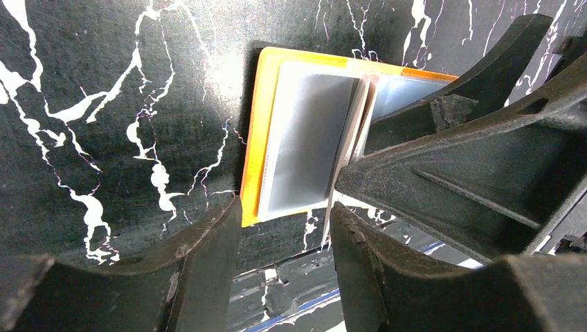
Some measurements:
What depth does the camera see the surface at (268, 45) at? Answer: The surface at (268, 45) lies at roughly 14.8 centimetres from the camera.
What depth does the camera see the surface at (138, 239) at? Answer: The surface at (138, 239) lies at roughly 16.0 centimetres from the camera.
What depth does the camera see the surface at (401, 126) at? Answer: The surface at (401, 126) lies at roughly 18.4 centimetres from the camera.
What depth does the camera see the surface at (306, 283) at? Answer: The surface at (306, 283) lies at roughly 26.0 centimetres from the camera.
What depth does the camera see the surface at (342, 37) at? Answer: The surface at (342, 37) lies at roughly 16.6 centimetres from the camera.
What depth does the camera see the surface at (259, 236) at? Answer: The surface at (259, 236) lies at roughly 20.4 centimetres from the camera.
